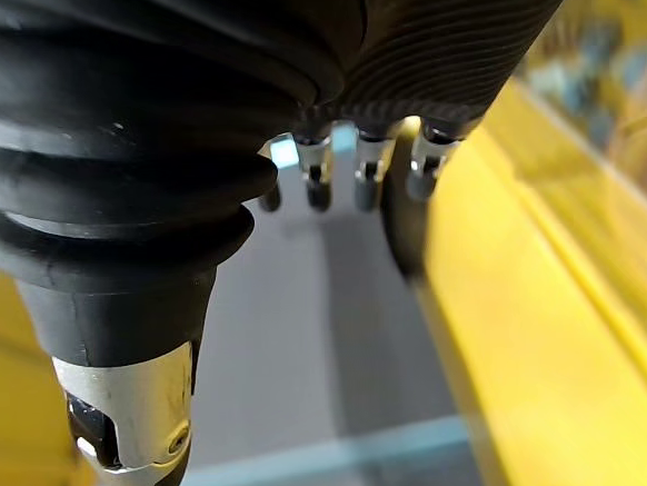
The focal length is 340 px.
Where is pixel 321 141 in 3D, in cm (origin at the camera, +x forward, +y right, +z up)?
(13.2, -0.1, 3.9)

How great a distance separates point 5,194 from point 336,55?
0.06 m

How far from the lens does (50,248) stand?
0.06 metres

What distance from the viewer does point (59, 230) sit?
0.06m

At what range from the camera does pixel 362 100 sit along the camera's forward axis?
0.298ft

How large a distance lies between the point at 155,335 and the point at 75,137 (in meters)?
0.04

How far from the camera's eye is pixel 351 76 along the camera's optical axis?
0.267 feet

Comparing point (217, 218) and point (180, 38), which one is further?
point (217, 218)

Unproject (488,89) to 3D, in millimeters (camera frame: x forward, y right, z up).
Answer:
(92, 44, 41)

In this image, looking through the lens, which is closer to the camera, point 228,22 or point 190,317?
point 228,22

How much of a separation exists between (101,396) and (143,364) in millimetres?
14

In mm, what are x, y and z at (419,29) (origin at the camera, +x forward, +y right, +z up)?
(71, 20, 44)

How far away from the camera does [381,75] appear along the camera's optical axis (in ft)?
0.27

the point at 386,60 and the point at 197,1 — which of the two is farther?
the point at 386,60

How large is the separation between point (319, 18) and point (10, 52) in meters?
0.04

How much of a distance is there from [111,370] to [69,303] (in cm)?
2.2

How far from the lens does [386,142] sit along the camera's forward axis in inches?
6.24

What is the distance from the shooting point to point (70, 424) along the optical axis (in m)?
0.09

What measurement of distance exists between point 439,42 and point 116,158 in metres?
0.07

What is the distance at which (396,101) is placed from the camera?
9.2 cm

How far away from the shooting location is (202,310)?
0.08 meters
